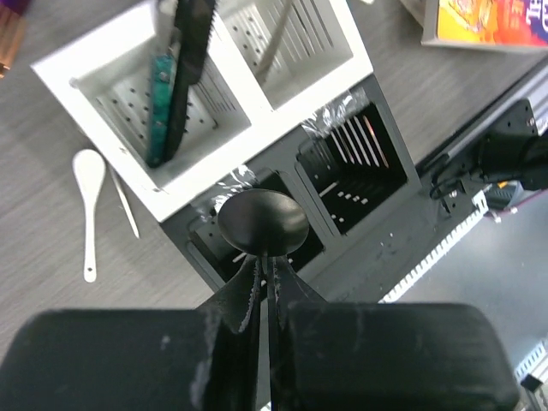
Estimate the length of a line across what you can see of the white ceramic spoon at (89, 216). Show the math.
Actual size ≈ 12.7 cm
Endpoints: (89, 150), (89, 282)
Size in the image = 282 - 150 = 132 px
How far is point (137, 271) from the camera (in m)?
0.34
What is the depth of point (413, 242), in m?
0.47
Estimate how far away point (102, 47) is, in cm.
18.0
